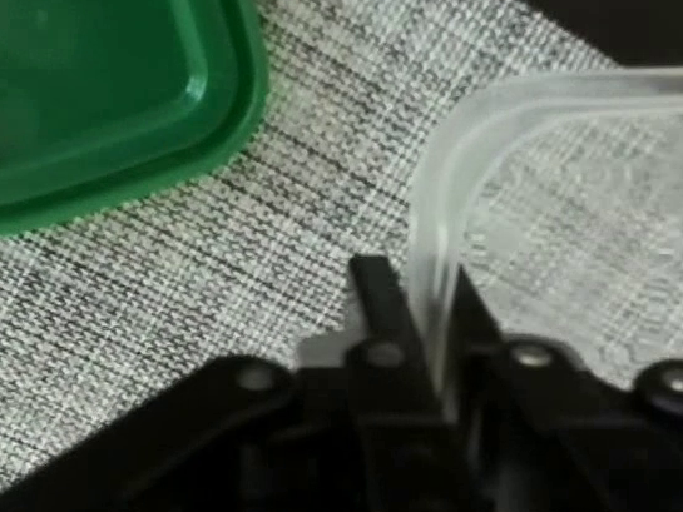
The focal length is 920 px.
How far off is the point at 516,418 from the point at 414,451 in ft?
0.073

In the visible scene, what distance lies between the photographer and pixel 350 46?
22.2 cm

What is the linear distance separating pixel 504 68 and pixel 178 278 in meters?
0.097

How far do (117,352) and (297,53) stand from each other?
0.089 meters

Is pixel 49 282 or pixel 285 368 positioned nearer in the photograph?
pixel 285 368

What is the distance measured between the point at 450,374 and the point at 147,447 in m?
0.056

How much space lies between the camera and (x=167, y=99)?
0.692ft

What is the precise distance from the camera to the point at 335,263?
0.239 meters

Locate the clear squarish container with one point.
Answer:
[661, 238]

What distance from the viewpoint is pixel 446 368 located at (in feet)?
0.479

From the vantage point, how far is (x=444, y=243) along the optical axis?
164 mm

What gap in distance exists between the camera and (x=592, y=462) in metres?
0.101

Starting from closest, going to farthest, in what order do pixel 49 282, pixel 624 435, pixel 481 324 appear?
pixel 624 435, pixel 481 324, pixel 49 282

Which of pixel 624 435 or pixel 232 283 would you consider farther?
pixel 232 283

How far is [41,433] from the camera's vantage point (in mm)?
235

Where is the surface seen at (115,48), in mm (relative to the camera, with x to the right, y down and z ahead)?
(-52, -48, 205)

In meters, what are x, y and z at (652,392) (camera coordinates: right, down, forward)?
(0.039, 0.017, 0.125)

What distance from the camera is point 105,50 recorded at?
20.4 centimetres
